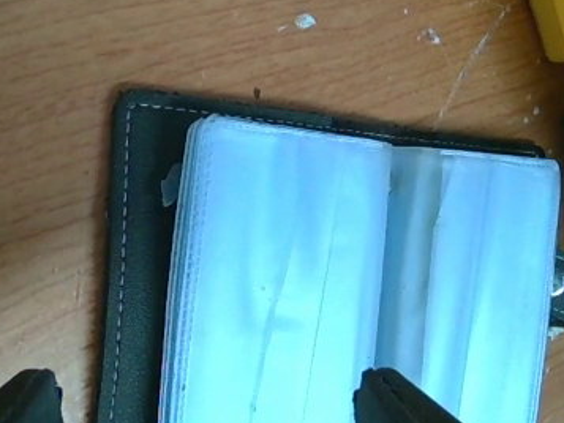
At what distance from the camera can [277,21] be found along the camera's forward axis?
0.15m

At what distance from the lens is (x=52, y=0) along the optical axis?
11.9 centimetres

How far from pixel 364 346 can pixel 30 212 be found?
0.09 metres

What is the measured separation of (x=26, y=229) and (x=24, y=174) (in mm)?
11

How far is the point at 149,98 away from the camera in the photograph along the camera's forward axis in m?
0.13

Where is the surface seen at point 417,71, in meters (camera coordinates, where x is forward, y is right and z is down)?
(0.187, 0.039, -0.041)

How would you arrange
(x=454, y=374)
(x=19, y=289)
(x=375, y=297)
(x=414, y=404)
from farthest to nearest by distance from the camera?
(x=454, y=374) > (x=375, y=297) > (x=19, y=289) > (x=414, y=404)

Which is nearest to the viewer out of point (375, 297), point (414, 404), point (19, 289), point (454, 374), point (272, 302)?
point (414, 404)

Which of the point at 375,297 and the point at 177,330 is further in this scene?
the point at 375,297

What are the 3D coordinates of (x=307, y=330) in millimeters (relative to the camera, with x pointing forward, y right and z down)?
(153, 6, 29)

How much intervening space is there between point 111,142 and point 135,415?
6.0 centimetres

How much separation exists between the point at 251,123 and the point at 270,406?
6.6 cm

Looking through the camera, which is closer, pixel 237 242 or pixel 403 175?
pixel 237 242

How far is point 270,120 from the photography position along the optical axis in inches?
6.00

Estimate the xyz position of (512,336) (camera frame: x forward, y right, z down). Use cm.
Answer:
(20.3, 7.0, 3.8)

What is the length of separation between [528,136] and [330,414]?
0.12 meters

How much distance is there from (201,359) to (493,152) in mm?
122

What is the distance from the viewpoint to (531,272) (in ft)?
0.67

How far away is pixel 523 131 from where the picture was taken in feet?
0.73

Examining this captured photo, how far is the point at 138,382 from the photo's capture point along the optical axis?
135 mm

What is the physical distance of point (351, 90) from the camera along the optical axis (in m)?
0.17

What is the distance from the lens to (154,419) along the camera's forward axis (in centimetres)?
13.8
